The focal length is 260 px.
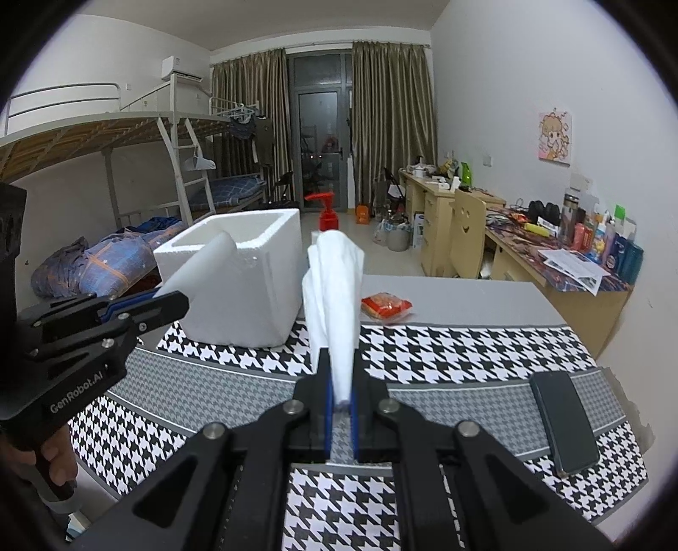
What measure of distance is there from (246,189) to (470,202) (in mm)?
2905

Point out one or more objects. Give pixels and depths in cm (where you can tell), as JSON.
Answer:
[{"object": "houndstooth tablecloth", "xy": [444, 351], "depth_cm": 34.7}, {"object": "dark phone", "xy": [562, 423]}, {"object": "red packet", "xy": [385, 307], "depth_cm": 41.0}, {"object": "crumpled white cloth", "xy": [334, 279]}]

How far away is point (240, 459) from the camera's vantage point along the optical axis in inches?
2.40

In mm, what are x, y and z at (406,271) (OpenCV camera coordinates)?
(579, -154, 2211)

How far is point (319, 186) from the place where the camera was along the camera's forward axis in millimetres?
3806

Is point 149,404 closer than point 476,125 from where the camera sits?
Yes

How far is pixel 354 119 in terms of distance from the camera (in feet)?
10.149

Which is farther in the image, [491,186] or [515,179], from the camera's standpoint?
[491,186]

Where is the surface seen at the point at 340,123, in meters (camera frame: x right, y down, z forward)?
(0.020, -2.427, 3.269)

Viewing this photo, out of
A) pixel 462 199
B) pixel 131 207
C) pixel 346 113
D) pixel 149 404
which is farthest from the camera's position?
pixel 346 113

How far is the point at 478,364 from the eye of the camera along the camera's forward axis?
1.047 feet

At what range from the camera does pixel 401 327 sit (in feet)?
1.303

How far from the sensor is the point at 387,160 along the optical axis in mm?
3345

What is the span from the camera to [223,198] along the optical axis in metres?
2.843

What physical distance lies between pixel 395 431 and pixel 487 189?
92.65 inches

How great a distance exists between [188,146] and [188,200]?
1.563 meters

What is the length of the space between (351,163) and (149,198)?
9.184ft

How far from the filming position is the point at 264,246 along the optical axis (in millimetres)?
280
